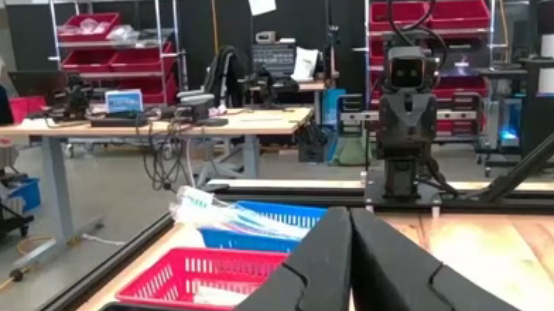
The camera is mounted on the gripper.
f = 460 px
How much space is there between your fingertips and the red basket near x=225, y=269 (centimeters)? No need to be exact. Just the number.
41
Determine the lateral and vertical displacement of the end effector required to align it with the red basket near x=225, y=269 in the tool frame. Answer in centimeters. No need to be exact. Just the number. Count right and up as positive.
-10, -23
